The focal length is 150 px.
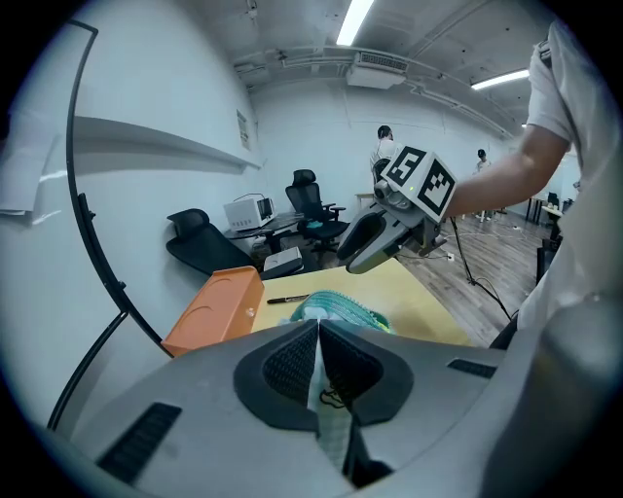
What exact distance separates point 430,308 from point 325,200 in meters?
2.736

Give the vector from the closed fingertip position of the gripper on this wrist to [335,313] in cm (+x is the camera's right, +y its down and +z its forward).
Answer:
(0.9, 0.1, 0.6)

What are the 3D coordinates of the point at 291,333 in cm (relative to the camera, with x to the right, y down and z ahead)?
(-1.4, 5.2, 8.3)

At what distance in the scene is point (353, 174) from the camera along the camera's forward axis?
8.560 feet

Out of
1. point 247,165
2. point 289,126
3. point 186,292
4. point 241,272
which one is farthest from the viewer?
point 289,126

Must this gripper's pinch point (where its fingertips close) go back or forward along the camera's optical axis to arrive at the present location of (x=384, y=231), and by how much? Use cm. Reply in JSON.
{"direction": "forward", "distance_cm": 8.0}

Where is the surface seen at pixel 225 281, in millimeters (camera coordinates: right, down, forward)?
(-232, 85, 345)

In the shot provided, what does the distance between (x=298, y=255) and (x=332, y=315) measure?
2.907 feet

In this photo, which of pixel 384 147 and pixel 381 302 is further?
pixel 384 147

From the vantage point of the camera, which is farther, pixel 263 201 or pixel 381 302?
pixel 263 201

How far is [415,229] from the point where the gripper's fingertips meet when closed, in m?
0.158

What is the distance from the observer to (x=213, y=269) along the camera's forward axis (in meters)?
0.712

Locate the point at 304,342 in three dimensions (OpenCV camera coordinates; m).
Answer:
(-0.006, 0.060, 0.084)

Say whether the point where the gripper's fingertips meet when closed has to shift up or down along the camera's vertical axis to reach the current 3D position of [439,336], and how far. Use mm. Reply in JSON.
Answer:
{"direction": "down", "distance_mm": 102}

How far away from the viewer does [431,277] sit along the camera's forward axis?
4.138 ft

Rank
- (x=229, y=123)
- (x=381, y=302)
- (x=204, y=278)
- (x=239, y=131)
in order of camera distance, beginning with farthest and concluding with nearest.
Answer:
(x=239, y=131) → (x=229, y=123) → (x=204, y=278) → (x=381, y=302)

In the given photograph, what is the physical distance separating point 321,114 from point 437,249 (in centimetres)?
296.3

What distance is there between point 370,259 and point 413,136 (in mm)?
3802

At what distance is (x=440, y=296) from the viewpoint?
1.041 metres

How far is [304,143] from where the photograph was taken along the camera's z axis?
2.324 meters

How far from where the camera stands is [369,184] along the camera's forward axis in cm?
270.0

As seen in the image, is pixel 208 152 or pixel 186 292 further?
pixel 208 152

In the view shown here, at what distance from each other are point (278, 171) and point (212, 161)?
151.0 centimetres

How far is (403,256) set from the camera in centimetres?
170.9

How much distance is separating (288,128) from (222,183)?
5.868 feet

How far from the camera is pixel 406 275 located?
0.349 m

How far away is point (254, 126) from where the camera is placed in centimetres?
203.4
